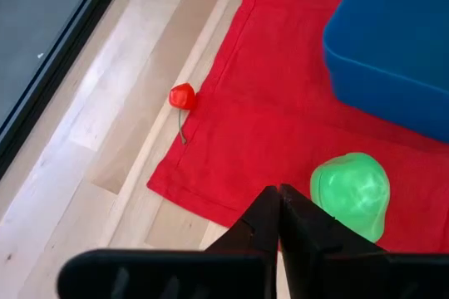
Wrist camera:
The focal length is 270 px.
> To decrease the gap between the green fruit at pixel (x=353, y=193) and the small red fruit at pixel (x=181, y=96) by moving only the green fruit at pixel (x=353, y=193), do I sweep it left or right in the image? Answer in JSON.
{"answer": "left"}
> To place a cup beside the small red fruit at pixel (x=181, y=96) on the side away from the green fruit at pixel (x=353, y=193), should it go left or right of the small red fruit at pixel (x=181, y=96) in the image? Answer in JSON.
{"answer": "left"}
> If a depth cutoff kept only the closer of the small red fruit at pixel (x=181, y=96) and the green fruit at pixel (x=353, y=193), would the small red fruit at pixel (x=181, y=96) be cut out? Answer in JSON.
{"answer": "yes"}
